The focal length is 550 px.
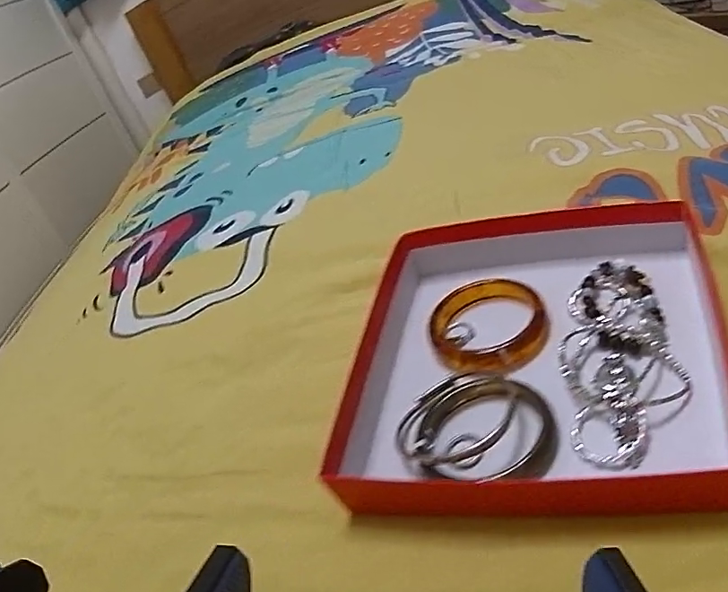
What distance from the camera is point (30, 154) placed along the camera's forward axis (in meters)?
1.470

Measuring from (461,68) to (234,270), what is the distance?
1.981 ft

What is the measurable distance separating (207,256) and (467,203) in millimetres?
314

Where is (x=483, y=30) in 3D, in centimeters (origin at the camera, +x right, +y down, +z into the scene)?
(25.2, -62.1, 114.7)

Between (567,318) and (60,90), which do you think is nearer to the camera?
(567,318)

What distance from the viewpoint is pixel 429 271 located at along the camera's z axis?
0.409 meters

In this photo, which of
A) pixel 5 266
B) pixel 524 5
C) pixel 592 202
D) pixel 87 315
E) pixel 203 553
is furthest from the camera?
pixel 5 266

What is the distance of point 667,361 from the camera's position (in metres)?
0.269

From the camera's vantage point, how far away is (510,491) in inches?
8.68

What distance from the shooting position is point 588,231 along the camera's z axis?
0.352 m

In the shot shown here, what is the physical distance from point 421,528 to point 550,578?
7.2 centimetres

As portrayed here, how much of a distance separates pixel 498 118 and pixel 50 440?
0.628m

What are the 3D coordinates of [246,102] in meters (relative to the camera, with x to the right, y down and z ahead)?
(-0.312, -0.518, 1.381)

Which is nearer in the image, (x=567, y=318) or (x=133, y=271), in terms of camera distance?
(x=567, y=318)

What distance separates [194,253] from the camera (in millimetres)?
665

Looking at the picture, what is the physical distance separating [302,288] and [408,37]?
1.024 metres

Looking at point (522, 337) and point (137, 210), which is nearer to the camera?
point (522, 337)

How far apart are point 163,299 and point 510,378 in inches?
17.32

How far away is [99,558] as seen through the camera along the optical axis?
1.111ft

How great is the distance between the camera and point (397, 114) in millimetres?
813

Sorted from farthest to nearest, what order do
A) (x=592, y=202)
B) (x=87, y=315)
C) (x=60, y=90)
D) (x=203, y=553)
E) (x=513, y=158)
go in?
1. (x=60, y=90)
2. (x=87, y=315)
3. (x=513, y=158)
4. (x=592, y=202)
5. (x=203, y=553)

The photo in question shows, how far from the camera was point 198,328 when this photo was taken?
51.0 centimetres

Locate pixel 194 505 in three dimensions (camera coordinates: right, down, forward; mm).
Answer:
(-115, 133, 336)
